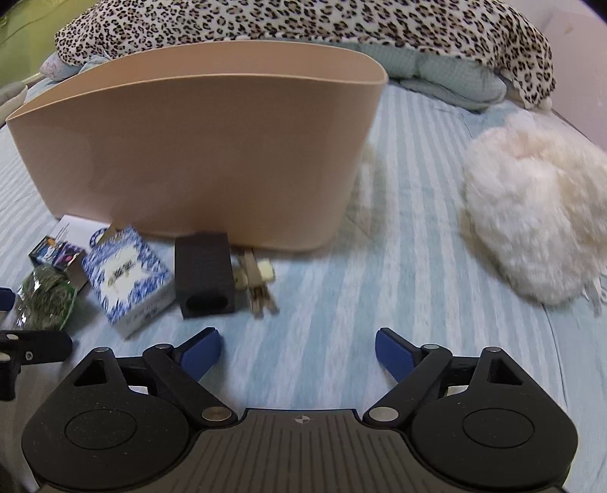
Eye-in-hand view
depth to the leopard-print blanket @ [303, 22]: 45.5 centimeters
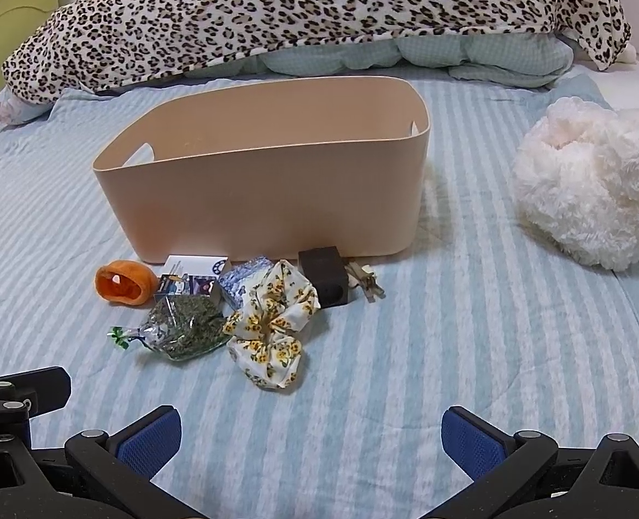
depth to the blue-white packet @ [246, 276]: 31.9 centimeters
